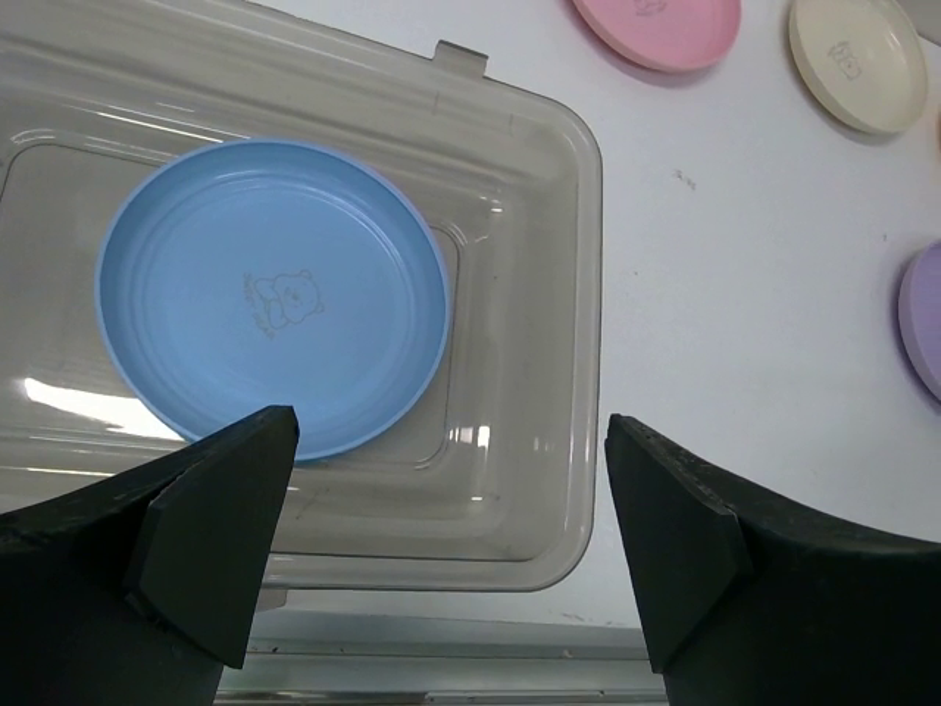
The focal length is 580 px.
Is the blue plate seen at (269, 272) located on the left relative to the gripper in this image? yes
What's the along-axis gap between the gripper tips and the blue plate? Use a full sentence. The forward distance from the fingertips along the tool axis to the blue plate is 18.2 cm.
